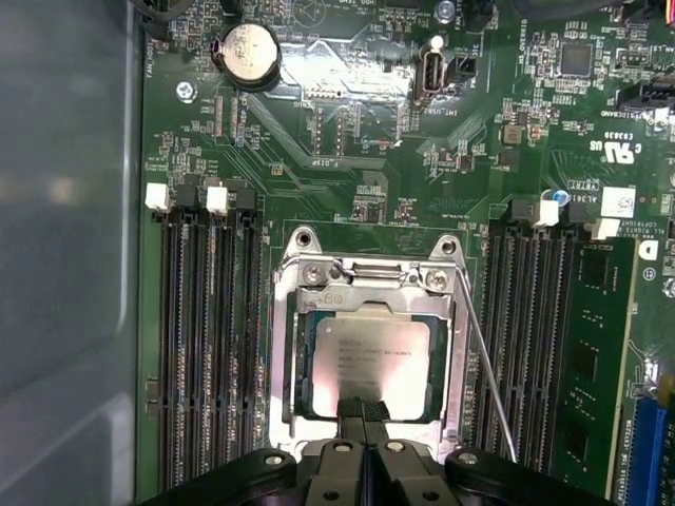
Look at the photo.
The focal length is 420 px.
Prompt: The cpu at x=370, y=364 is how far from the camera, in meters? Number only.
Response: 0.160

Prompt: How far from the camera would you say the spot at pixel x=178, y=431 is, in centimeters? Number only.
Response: 16.7

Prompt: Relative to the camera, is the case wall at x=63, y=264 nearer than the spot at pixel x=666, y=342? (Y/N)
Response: Y

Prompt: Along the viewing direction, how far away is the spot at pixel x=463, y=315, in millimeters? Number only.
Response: 166

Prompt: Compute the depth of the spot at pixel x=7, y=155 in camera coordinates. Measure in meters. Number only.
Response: 0.097

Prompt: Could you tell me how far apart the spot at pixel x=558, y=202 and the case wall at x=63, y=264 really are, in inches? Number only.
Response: 6.4

